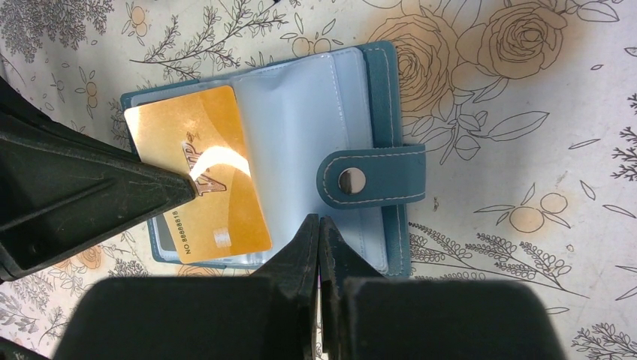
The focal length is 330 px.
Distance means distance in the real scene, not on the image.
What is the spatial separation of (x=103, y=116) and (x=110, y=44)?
0.045m

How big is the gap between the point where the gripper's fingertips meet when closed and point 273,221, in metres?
0.026

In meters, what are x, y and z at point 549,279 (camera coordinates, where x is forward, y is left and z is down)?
(0.126, -0.089, 0.038)

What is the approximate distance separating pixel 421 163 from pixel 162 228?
156 mm

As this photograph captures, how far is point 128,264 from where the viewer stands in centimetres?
22.2

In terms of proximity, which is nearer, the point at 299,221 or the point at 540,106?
the point at 540,106

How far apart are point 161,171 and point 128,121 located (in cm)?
2.9

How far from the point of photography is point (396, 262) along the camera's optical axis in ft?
0.476

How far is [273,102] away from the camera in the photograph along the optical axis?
14.4cm

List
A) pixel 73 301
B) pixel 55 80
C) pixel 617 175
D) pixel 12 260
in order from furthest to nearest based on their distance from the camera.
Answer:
pixel 73 301 > pixel 55 80 > pixel 12 260 > pixel 617 175

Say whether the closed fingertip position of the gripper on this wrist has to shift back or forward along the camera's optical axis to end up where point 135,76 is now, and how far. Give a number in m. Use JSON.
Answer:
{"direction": "forward", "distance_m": 0.041}

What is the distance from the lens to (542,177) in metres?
0.121

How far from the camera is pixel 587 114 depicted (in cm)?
11.3

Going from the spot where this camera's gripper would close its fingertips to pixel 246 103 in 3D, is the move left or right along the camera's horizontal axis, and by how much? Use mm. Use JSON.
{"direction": "left", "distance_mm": 34}

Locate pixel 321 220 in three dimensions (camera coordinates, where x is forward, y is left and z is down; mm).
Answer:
(137, 0, 15)

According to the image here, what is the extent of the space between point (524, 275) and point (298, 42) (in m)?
0.139

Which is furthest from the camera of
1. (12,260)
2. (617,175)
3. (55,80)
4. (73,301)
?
(73,301)

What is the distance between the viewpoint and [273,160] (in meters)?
0.152

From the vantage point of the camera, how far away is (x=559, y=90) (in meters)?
0.114

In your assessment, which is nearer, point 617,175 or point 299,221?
point 617,175

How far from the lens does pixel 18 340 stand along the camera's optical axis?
1.003 feet

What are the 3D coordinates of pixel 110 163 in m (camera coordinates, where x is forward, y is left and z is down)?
(0.151, 0.099, -0.010)

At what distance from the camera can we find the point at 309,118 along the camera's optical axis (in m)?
0.139

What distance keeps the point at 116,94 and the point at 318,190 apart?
0.149m

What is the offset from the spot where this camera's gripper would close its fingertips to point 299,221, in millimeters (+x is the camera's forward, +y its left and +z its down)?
(5, 10, 0)

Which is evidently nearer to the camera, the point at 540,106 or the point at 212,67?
the point at 540,106

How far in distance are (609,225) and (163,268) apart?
0.756ft
